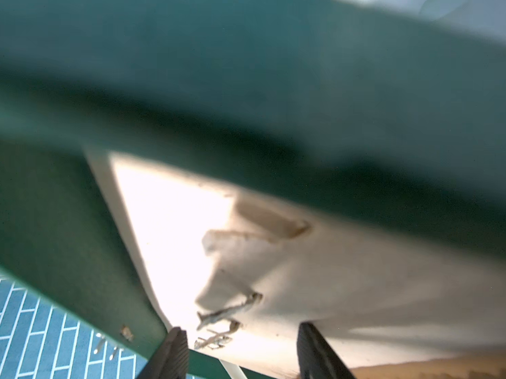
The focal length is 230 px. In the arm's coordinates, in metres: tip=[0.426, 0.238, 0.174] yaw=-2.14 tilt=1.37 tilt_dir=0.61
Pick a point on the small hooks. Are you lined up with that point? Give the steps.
Small hooks: at (228, 310)
Spot straight below the gripper: (275, 329)
Error right in the picture ≈ -0.001 m
Error up in the picture ≈ 0.010 m
Picture right, in the arm's axes = (cos(yaw), sin(yaw)) = (cos(-2.14), sin(-2.14)) = (-0.539, -0.842)
Picture up, in the arm's axes = (-sin(yaw), cos(yaw)) = (0.842, -0.539)
Move = error right × picture right + error up × picture up = -0.001 × (-0.539, -0.842) + 0.010 × (0.842, -0.539) = (0.009, -0.005) m
Target = tip + move = (0.426, 0.238) + (0.009, -0.005) = (0.435, 0.233) m
Length of the move = √(0.009² + (-0.005)²) = 0.010 m
Lined up (within 0.02 m)? 0.010 < 0.02, so yes
